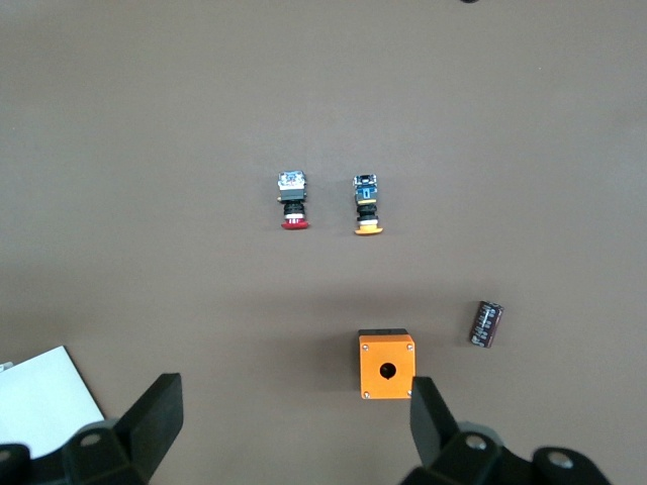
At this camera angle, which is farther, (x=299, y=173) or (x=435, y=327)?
(x=435, y=327)

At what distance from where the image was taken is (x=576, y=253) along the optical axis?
0.563 m

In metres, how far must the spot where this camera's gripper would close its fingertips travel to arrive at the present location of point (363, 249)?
0.416

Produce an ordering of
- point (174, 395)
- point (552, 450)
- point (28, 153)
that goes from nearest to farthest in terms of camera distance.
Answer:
1. point (552, 450)
2. point (174, 395)
3. point (28, 153)

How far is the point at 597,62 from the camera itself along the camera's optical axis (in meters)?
0.542

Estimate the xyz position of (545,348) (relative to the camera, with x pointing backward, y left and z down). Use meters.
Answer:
(-0.574, -0.324, 0.154)

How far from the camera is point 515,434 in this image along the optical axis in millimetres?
585

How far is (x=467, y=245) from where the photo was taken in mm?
566

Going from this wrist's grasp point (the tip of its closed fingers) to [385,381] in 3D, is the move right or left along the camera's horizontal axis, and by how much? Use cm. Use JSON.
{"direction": "right", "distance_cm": 9.1}

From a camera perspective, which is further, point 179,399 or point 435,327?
point 435,327

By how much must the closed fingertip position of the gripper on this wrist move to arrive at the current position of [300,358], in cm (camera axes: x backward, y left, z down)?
(-42.3, 2.7, 11.2)

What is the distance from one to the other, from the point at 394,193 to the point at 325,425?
36.5 cm

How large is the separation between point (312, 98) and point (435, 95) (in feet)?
0.570

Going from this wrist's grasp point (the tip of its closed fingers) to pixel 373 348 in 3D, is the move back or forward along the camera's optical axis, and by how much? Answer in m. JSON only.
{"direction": "forward", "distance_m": 0.357}

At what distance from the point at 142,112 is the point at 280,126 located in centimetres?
20.4

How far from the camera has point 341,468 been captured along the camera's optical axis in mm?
598

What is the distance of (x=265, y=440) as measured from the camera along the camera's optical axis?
1.962 feet

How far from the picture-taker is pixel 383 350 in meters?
0.520

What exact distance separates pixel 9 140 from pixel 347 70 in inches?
20.03

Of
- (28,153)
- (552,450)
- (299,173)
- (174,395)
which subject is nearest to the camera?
(552,450)

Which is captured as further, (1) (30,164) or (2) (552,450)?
(1) (30,164)

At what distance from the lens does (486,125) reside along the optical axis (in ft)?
1.815

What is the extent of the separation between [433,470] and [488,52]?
594 mm

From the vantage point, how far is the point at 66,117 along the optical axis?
22.45 inches

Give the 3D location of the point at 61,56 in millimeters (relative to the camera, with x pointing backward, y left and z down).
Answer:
(-564, 386, -274)

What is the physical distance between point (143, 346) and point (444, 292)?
460mm

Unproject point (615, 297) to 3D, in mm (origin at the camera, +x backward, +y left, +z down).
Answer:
(-566, -422, 78)
